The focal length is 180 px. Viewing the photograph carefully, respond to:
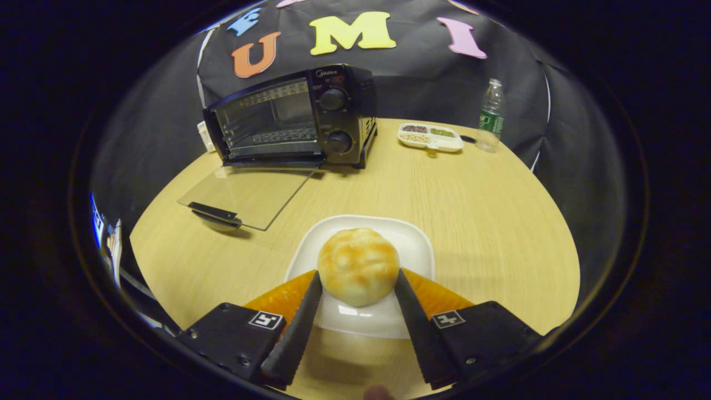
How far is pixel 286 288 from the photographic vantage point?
10.8 centimetres

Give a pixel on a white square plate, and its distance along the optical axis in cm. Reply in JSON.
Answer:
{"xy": [413, 241], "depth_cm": 18.5}

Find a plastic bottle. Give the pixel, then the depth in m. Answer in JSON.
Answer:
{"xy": [490, 115], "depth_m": 0.263}

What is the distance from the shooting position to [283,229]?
0.706 feet

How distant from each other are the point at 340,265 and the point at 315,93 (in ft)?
0.80

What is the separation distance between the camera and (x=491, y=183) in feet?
0.81

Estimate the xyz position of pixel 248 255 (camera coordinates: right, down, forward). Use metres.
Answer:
(-0.137, 0.073, 0.186)

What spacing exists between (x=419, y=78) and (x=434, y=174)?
0.53m

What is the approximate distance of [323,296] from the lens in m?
0.14

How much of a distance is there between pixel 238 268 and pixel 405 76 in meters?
0.78

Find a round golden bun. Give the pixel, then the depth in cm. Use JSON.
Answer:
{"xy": [359, 265], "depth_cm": 12.3}

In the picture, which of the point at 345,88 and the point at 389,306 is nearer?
the point at 389,306

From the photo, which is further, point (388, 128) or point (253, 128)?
point (388, 128)

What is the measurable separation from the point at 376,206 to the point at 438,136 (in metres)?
0.28

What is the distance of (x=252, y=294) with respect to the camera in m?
0.14

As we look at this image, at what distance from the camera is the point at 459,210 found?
0.21 meters

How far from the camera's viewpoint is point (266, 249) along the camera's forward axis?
0.19 m

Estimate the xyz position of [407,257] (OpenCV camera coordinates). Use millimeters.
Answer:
(53, 63, 172)

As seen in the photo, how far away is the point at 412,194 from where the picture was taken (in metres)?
0.24

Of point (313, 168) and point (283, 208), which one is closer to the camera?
point (283, 208)

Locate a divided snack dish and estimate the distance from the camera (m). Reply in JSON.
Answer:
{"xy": [430, 138], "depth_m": 0.361}
